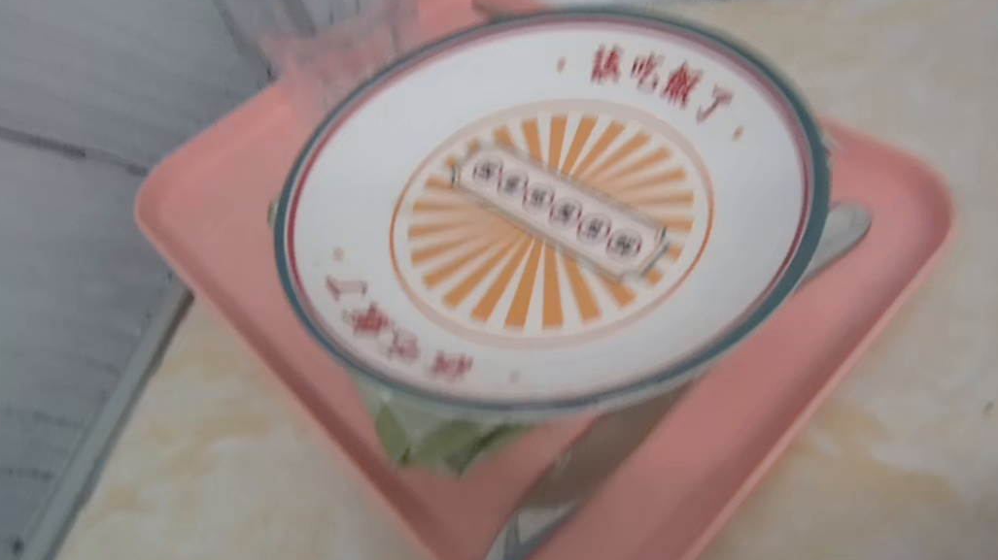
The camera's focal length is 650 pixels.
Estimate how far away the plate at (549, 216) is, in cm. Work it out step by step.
Physical span ~ 18.7 cm
Edge pixels: (276, 255), (829, 173)
Span in pixels = sqrt((829 - 276)**2 + (255 - 173)**2) = 559 px
Depth = focal length * physical span / span in pixels = 650 * 18.7 / 559 = 21.7 cm
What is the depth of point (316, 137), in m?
0.255
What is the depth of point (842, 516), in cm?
18.9
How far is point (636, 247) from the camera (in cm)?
22.8
